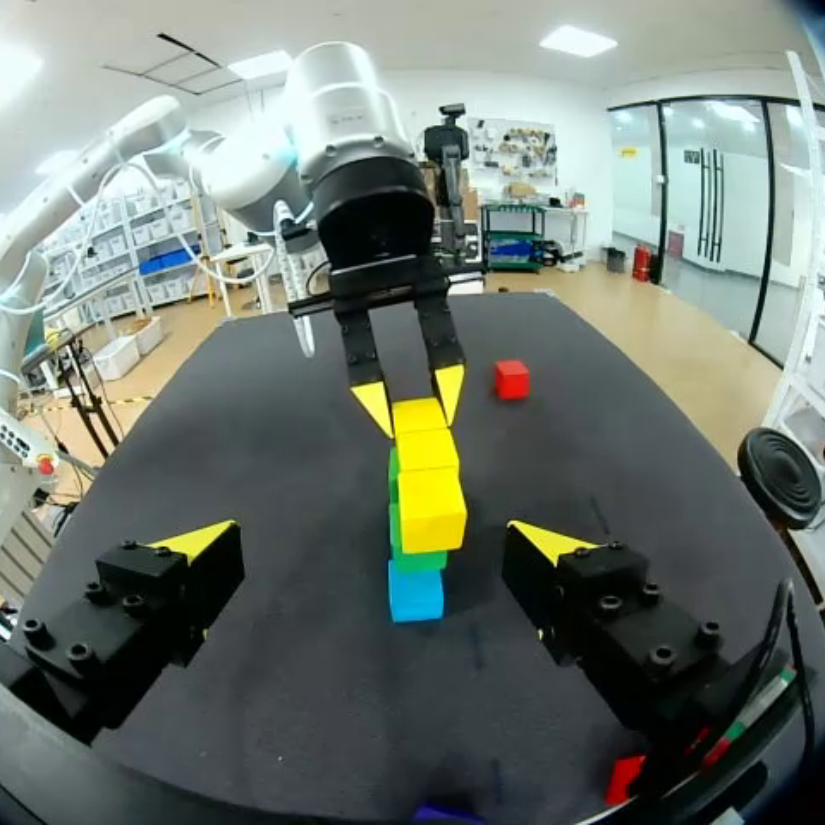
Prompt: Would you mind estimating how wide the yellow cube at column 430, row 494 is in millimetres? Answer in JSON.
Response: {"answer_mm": 29}

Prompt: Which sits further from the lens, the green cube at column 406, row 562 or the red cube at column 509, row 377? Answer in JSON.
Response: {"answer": "red cube"}

